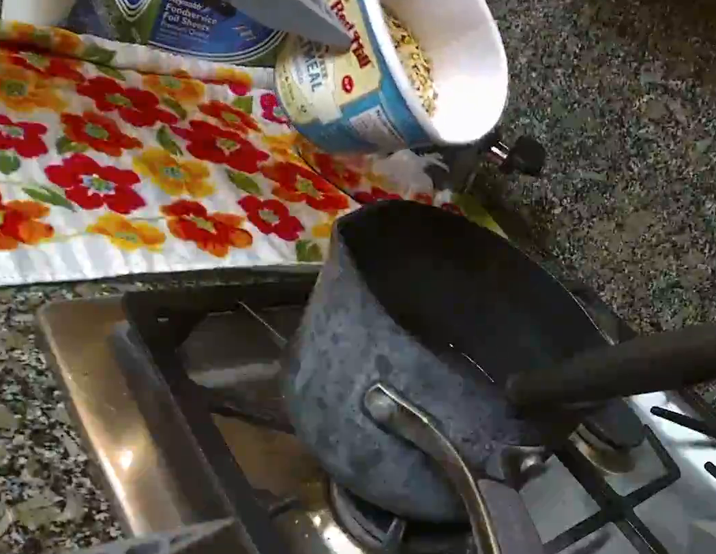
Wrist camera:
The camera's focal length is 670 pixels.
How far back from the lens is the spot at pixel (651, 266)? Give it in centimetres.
~66.9cm.
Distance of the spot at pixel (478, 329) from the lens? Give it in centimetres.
~40.5cm.
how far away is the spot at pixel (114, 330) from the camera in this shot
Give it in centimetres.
~36.8cm.
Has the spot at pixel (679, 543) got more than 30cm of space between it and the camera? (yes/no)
Yes.
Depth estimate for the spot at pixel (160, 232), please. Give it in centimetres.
~46.1cm.
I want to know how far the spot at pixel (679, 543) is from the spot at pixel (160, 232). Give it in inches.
~16.2in.
